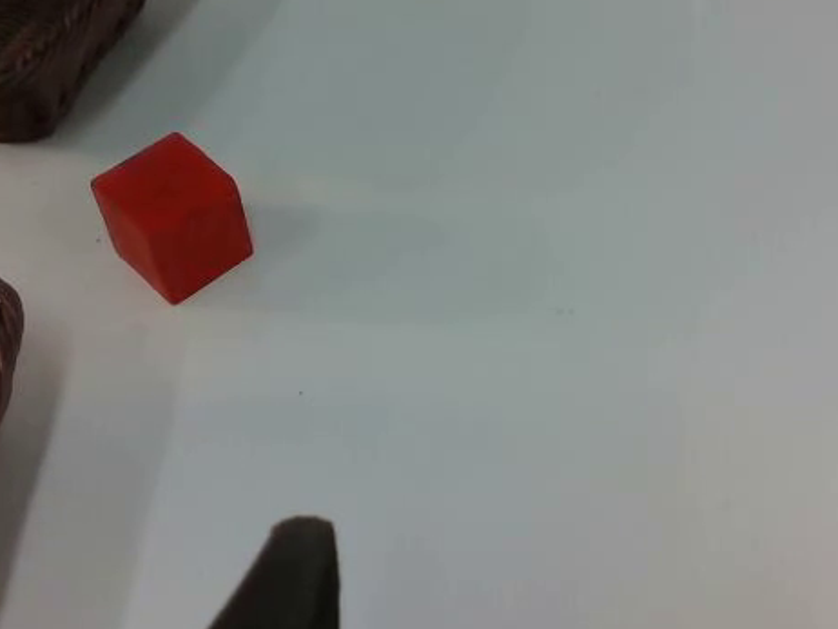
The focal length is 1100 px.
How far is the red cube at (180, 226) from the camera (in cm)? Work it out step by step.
Physical size ≈ 6.7 cm
Edges: (138, 153), (212, 280)
Apparent size = √((212 - 138)² + (280 - 153)²) = 147 px
Depth = focal length · physical size / apparent size = 1100 · 6.7 / 147 = 50.1 cm
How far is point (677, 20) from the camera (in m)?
0.622
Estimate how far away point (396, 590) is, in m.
0.411
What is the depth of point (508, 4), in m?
0.643
